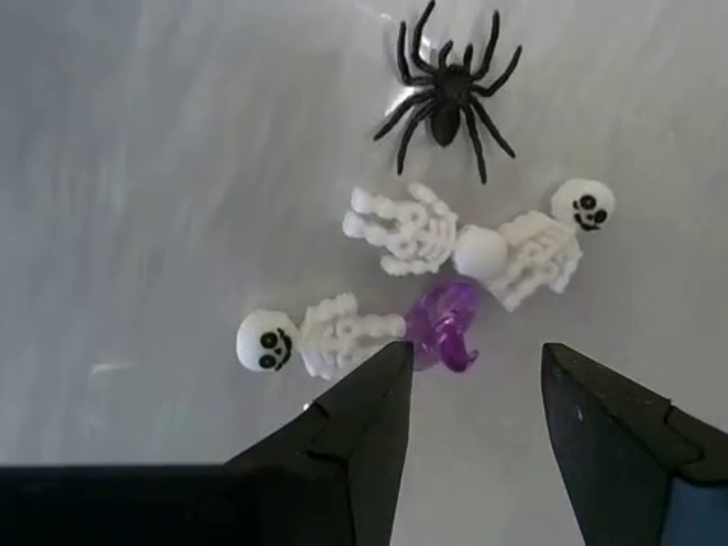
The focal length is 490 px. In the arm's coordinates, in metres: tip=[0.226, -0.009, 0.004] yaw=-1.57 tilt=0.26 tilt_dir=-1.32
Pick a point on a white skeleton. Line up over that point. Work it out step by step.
White skeleton: pixel (319, 337)
Spot straight below the gripper: (469, 353)
Offset right in the image ≈ -0.034 m
Offset up in the image ≈ 0.007 m
Image right, in the arm's axes = (cos(yaw), sin(yaw)) = (cos(-1.57), sin(-1.57)) = (0.001, -1.000)
Image up, in the arm's axes = (-sin(yaw), cos(yaw)) = (1.000, 0.001)
Move = offset right × image right + offset up × image up = -0.034 × (0.001, -1.000) + 0.007 × (1.000, 0.001) = (0.007, 0.034) m
Target = tip + move = (0.226, -0.009) + (0.007, 0.034) = (0.233, 0.025) m
Distance to move = √(0.007² + 0.034²) = 0.035 m
Lined up to begin with (within 0.02 m)? 0.035 ≥ 0.02, so no
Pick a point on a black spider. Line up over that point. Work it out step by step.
Black spider: pixel (446, 93)
Spot straight below the gripper: (469, 353)
Offset right in the image ≈ -0.005 m
Offset up in the image ≈ 0.058 m
Image right, in the arm's axes = (cos(yaw), sin(yaw)) = (cos(-1.57), sin(-1.57)) = (0.001, -1.000)
Image up, in the arm's axes = (-sin(yaw), cos(yaw)) = (1.000, 0.001)
Move = offset right × image right + offset up × image up = -0.005 × (0.001, -1.000) + 0.058 × (1.000, 0.001) = (0.058, 0.005) m
Target = tip + move = (0.226, -0.009) + (0.058, 0.005) = (0.284, -0.004) m
Distance to move = √(0.058² + 0.005²) = 0.058 m
Lined up to begin with (within 0.02 m)? 0.058 ≥ 0.02, so no
